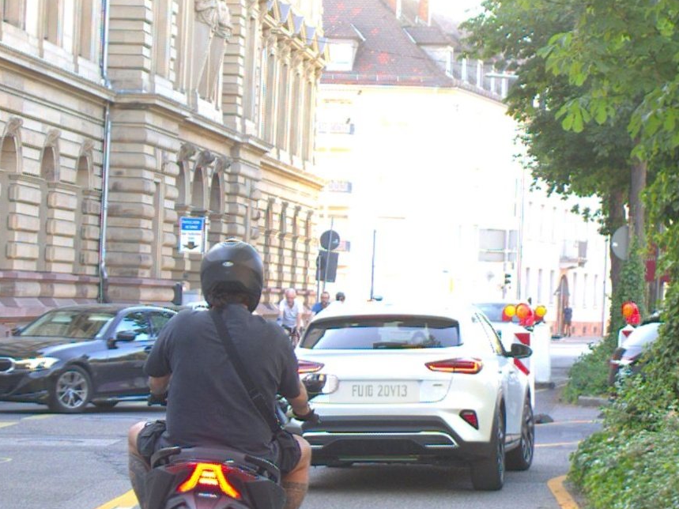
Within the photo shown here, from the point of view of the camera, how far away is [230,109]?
67872mm

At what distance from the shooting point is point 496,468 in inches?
816

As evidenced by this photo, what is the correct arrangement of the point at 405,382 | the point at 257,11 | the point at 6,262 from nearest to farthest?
the point at 405,382, the point at 6,262, the point at 257,11

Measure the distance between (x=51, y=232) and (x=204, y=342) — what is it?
41781mm

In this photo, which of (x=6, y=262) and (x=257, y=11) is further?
(x=257, y=11)

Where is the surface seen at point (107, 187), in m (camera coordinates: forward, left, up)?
(57.93, 4.97, 1.43)

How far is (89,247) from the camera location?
5537 centimetres

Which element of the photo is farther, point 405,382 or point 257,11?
point 257,11

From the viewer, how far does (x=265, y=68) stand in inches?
2880

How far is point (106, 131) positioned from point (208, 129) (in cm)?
849

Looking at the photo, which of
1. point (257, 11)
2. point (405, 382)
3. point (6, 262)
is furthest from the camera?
point (257, 11)

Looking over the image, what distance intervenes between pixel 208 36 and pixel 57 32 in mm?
14292

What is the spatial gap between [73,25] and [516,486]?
3500 centimetres

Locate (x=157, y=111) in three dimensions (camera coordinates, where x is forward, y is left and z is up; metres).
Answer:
(59.12, 3.97, 3.11)

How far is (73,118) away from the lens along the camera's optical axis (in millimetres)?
53454

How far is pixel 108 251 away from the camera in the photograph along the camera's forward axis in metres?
57.9

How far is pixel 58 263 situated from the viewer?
52584 millimetres

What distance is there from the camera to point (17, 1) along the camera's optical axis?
49157 mm

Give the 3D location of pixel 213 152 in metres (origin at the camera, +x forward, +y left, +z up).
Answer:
(65.15, 3.03, 2.45)

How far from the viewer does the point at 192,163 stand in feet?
202

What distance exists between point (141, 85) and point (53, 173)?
283 inches

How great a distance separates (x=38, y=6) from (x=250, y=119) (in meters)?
22.0
